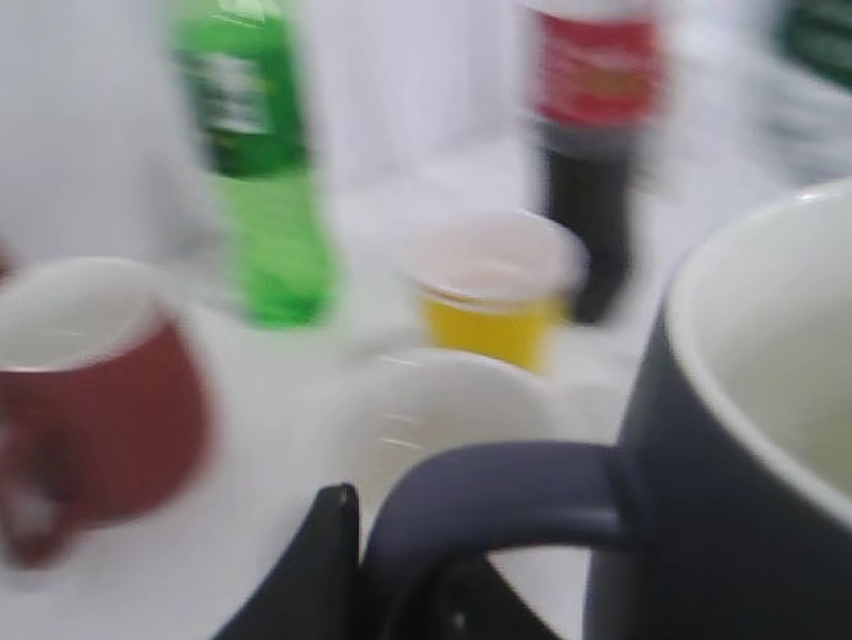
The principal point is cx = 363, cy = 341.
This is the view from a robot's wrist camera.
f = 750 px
Q1. Give the position of the cola bottle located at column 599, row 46 in the camera frame (x right, y down, z forward), in m.
A1. [0.103, -0.128, 0.330]

Q2. Provide the 3D position vector of the cup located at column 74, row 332 in the camera's frame, axes x right, y down, z forward, in m.
A2. [-0.126, -0.004, 0.328]

